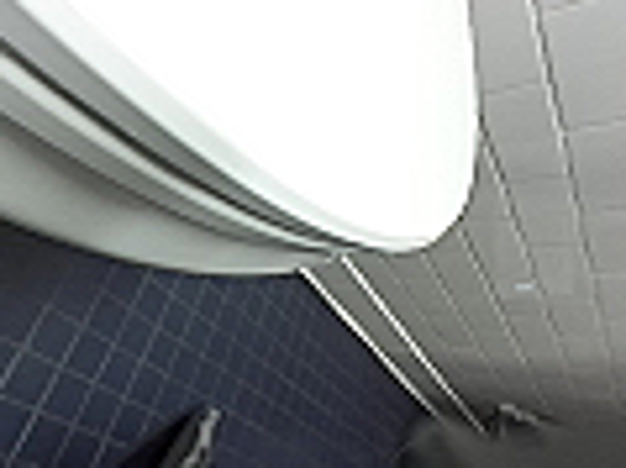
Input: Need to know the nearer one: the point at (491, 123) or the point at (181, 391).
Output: point at (491, 123)
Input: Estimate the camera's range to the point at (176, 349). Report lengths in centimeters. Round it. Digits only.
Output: 69
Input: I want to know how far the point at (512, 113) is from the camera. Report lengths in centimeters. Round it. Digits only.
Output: 53
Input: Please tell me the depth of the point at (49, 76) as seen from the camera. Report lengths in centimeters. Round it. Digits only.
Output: 10
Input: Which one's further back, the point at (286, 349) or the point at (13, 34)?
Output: point at (286, 349)
